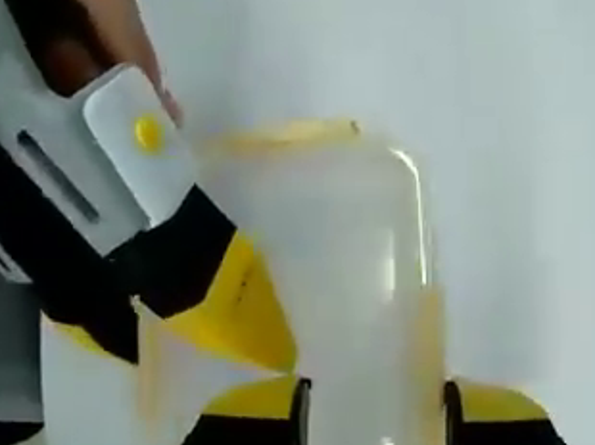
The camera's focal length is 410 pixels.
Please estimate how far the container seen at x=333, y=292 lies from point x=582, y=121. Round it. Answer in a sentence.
That's roughly 17 cm.
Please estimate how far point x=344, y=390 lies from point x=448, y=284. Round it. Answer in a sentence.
That's roughly 8 cm.
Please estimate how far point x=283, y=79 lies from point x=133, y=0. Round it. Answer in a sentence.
That's roughly 17 cm.
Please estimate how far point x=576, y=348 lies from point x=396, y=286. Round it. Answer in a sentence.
That's roughly 10 cm.
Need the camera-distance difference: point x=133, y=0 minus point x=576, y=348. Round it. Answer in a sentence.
That's about -7 cm.
